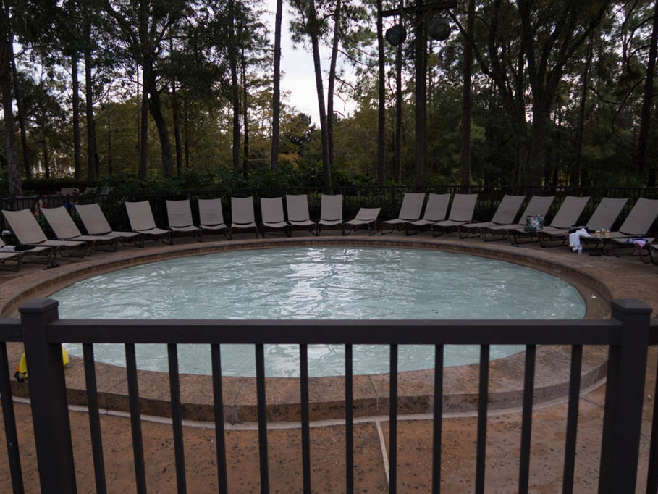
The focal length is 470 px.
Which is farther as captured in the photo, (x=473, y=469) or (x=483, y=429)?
(x=473, y=469)

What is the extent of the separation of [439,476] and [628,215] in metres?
10.4

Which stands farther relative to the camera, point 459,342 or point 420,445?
point 420,445

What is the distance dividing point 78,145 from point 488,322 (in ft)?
99.1

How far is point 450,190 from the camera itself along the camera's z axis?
47.6ft

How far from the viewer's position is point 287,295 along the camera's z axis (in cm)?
794

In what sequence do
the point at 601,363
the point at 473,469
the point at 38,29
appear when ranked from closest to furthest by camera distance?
1. the point at 473,469
2. the point at 601,363
3. the point at 38,29

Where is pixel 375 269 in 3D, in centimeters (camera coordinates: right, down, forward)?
(98, 47, 983)

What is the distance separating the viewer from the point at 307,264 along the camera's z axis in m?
10.5

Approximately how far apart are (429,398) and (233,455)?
1.43 metres

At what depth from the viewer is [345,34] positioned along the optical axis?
22.1 metres

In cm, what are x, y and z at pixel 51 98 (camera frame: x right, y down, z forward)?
(-1702, -906, 2834)

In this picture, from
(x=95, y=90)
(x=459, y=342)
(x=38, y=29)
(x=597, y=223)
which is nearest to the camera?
(x=459, y=342)

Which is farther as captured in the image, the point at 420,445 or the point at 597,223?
the point at 597,223

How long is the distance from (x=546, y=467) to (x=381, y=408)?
1.09 m

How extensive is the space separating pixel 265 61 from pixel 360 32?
7.52 metres

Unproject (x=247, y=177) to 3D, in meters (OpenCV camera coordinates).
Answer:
(-2.89, -2.46, 16.40)

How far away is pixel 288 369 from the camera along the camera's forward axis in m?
4.93

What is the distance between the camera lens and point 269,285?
8.62 metres

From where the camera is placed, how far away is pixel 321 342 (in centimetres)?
156

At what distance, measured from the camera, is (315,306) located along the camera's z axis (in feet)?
23.9

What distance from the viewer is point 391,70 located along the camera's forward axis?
1085 inches

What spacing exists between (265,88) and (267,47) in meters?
9.02
